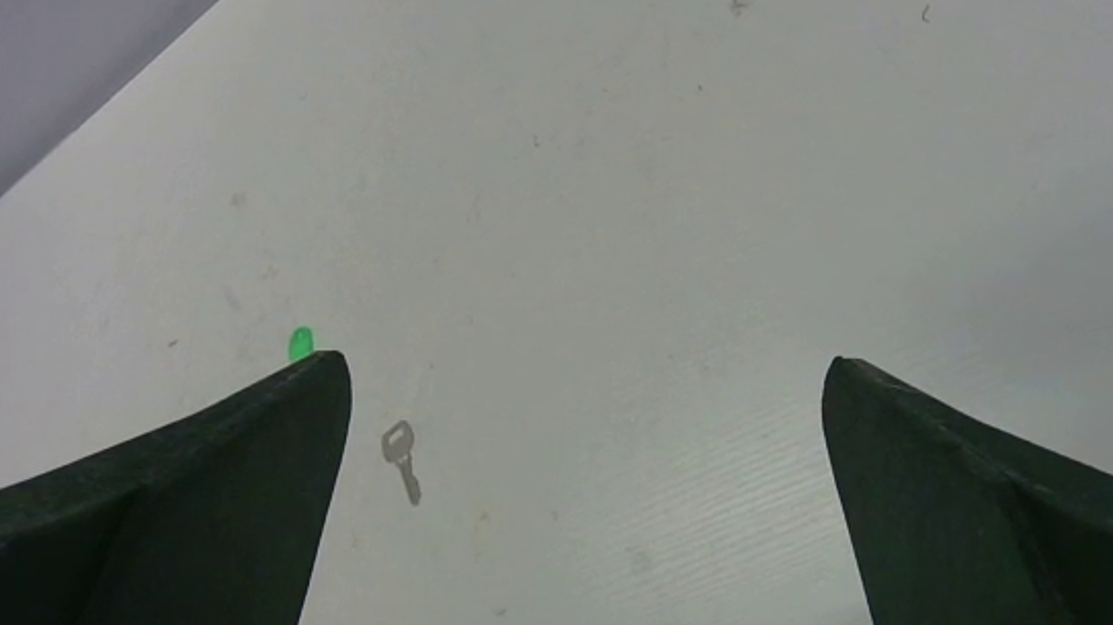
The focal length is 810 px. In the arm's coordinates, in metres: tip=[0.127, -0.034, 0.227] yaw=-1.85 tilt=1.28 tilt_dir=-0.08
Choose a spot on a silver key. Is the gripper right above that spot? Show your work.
Silver key: at (396, 441)
Going straight down, the gripper lands at: (893, 481)
Offset right in the image: about -0.289 m
Offset up in the image: about 0.039 m
Image right, in the arm's axes = (cos(yaw), sin(yaw)) = (cos(-1.85), sin(-1.85)) = (-0.276, -0.961)
Image up, in the arm's axes = (-sin(yaw), cos(yaw)) = (0.961, -0.276)
Move = offset right * image right + offset up * image up = -0.289 * (-0.276, -0.961) + 0.039 * (0.961, -0.276) = (0.117, 0.267) m
Goal = tip + move = (0.127, -0.034) + (0.117, 0.267) = (0.244, 0.233) m
Length of the move = sqrt(0.117^2 + 0.267^2) = 0.292 m
Lined up (within 0.02 m)? 0.292 >= 0.02, so no
